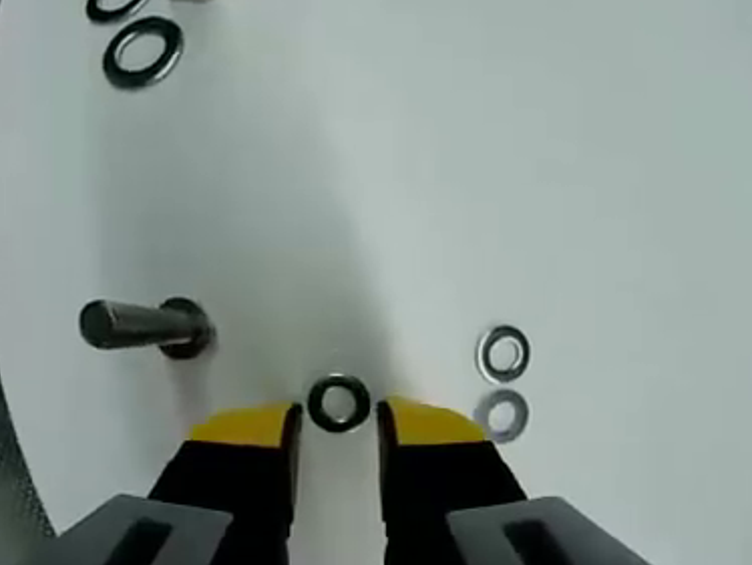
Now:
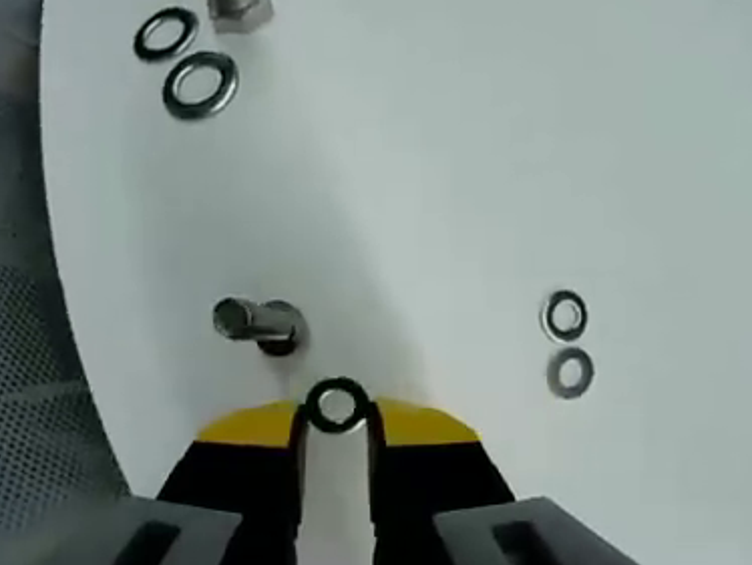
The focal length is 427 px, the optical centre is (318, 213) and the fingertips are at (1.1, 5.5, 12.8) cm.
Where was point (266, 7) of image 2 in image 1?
out of view
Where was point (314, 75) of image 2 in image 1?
[265, 52]
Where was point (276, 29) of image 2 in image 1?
out of view
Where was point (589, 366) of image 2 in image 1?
[524, 410]
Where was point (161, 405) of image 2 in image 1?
[62, 386]
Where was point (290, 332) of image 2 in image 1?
[193, 335]
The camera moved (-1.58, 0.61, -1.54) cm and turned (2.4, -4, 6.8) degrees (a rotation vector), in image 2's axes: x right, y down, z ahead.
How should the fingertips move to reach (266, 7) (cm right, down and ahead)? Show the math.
Match in image 1: out of view, so can't triangulate
Estimated depth ~ 18.5 cm
Right of the camera ~ -2.5 cm
Down from the camera ~ -9.9 cm
From the fingertips = (right, down, depth) - fingertips = (-2.5, -9.9, 18.5) - (1.1, 5.5, 12.8) = (-3.6, -15.4, 5.7) cm
Is that point where the fingertips would close? no
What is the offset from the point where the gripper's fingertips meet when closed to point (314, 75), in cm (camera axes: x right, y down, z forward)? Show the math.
Match in image 1: (265, 52)
Lens distortion: too large to triangulate
Estimated depth ~ 17.9 cm
Right of the camera ~ -0.2 cm
Down from the camera ~ -6.0 cm
From the fingertips = (right, down, depth) - fingertips = (-0.2, -6.0, 17.9) - (1.1, 5.5, 12.8) = (-1.3, -11.5, 5.1) cm
Is that point where the fingertips would close? no
